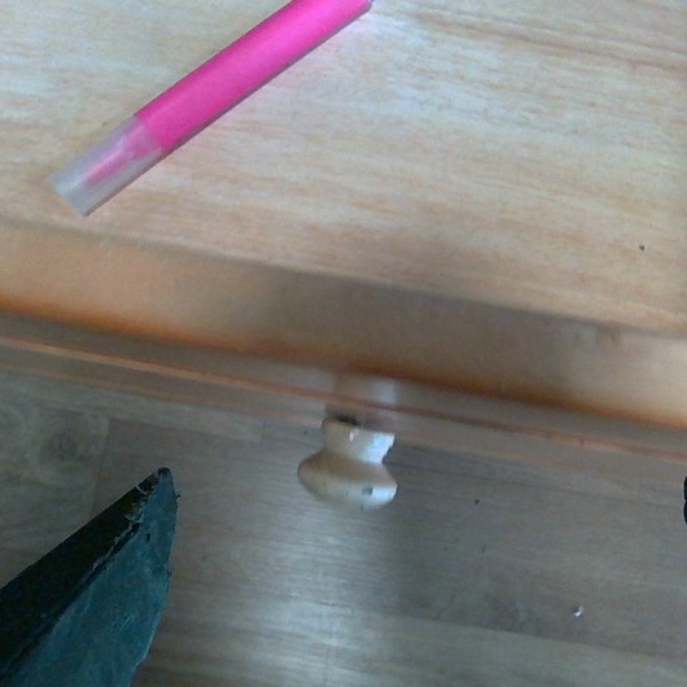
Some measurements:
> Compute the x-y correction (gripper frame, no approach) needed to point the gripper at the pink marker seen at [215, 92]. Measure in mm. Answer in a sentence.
The in-plane displacement from the gripper axis to the pink marker seen at [215, 92] amounts to 59 millimeters to the left and 41 millimeters up.
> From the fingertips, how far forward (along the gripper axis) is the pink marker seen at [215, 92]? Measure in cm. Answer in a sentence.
Counting only the direction the gripper points, the pink marker seen at [215, 92] is ahead of the jaw tips by 14.3 centimeters.
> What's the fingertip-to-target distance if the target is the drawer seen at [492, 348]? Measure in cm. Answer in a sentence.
The gap from the gripper tips to the drawer seen at [492, 348] is around 2.7 centimeters.
